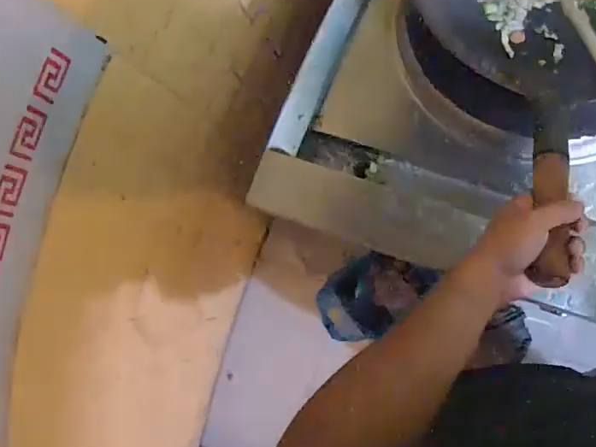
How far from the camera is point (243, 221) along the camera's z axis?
1245 millimetres

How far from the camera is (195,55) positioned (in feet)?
2.812

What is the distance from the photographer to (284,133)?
27.24 inches

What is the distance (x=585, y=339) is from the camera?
1211mm

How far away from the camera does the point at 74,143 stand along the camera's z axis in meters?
0.666

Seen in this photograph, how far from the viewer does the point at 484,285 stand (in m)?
0.424

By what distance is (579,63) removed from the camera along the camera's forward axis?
589 mm

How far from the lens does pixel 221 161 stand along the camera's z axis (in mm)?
1039
